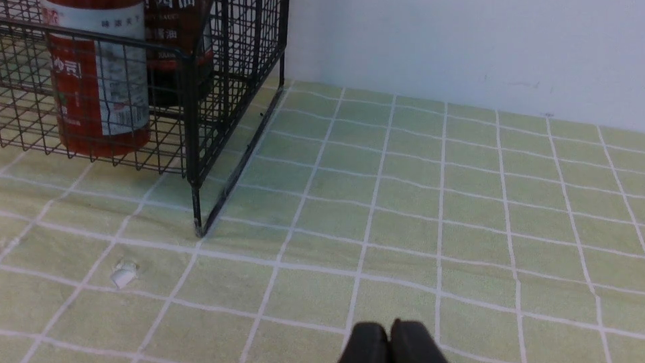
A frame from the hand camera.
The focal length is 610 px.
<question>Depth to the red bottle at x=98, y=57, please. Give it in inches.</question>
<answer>13.9in</answer>
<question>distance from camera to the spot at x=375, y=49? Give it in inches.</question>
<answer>22.5in</answer>
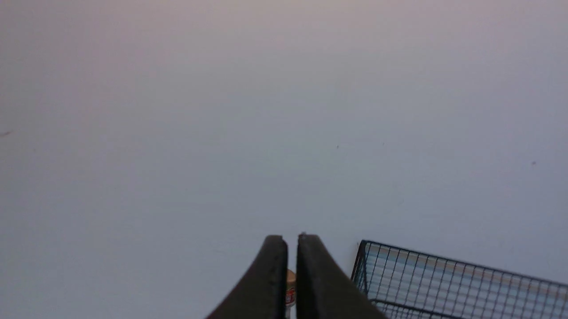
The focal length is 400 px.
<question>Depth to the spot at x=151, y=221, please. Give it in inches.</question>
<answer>21.4in</answer>
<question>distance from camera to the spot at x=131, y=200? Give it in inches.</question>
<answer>21.3in</answer>
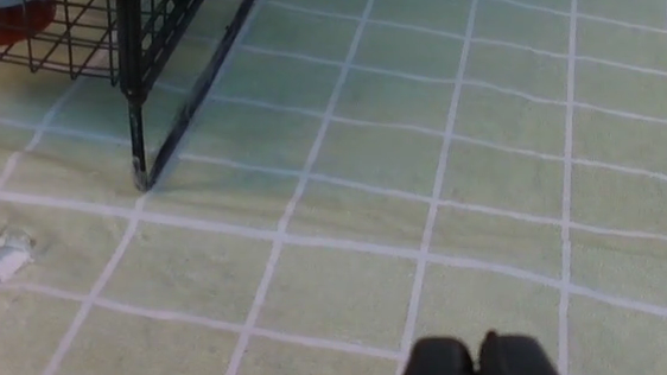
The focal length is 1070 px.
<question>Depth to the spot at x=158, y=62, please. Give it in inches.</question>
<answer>15.6in</answer>
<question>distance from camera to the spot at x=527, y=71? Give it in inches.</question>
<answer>18.8in</answer>
